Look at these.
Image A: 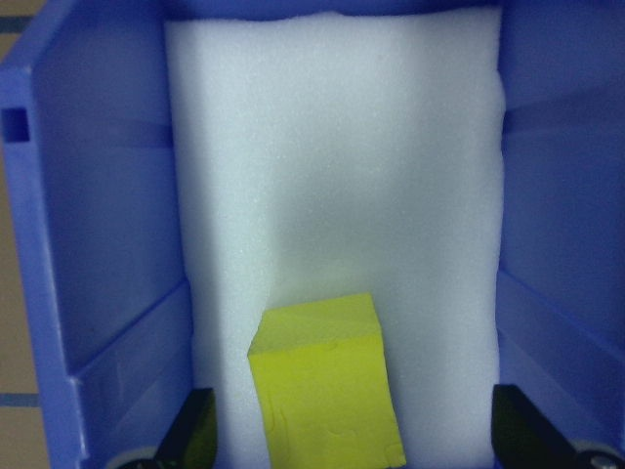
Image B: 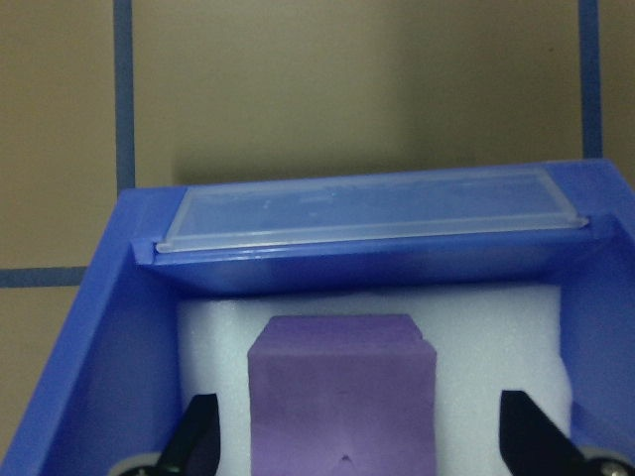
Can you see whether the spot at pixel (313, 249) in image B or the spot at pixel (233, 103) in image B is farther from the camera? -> spot at pixel (233, 103) in image B
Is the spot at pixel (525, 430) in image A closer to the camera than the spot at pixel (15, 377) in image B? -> yes
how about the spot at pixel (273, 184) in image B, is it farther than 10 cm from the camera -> yes
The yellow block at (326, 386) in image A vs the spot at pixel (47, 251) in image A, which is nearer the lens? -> spot at pixel (47, 251) in image A
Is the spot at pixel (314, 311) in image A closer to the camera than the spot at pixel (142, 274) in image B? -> no
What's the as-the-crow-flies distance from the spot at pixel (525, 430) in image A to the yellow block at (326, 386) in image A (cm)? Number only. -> 8.6
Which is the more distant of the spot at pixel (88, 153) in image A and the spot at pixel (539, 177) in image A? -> spot at pixel (539, 177) in image A
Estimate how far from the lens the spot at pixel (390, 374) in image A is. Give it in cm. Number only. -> 24.2
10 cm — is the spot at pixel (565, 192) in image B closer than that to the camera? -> no
